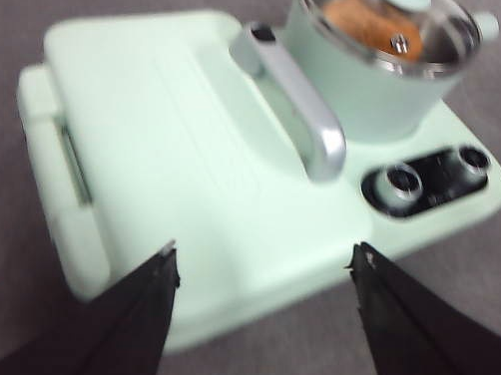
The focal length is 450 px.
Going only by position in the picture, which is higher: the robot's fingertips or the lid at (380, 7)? the lid at (380, 7)
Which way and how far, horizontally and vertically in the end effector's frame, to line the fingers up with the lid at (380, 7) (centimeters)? 9.0 cm to the right; 5.1 cm up
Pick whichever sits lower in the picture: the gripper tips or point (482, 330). point (482, 330)
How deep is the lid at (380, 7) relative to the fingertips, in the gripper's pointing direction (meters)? around 0.277 m
